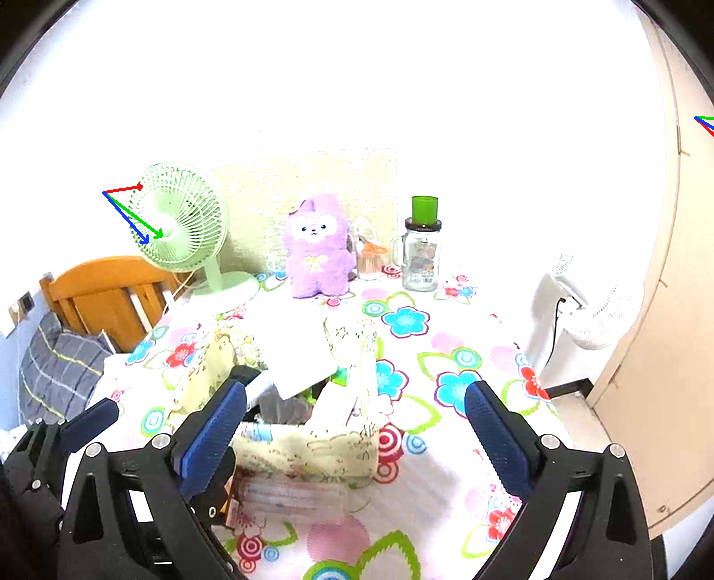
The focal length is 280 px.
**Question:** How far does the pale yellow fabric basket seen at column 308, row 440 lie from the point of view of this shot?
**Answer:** Approx. 19 cm

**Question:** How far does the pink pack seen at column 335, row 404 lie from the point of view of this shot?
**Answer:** Approx. 29 cm

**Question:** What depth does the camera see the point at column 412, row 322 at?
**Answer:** Approx. 46 cm

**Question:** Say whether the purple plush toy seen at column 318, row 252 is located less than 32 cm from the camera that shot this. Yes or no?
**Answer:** No

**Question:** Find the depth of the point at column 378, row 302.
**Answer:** Approx. 52 cm

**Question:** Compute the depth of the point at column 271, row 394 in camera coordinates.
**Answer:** Approx. 27 cm

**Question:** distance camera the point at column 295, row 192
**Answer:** Approx. 57 cm

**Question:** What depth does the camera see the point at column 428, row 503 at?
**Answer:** Approx. 21 cm

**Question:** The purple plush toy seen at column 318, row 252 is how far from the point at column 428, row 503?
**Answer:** Approx. 45 cm

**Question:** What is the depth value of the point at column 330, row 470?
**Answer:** Approx. 23 cm

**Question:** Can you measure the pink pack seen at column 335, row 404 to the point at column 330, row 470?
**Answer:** Approx. 8 cm

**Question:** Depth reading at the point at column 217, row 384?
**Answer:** Approx. 29 cm

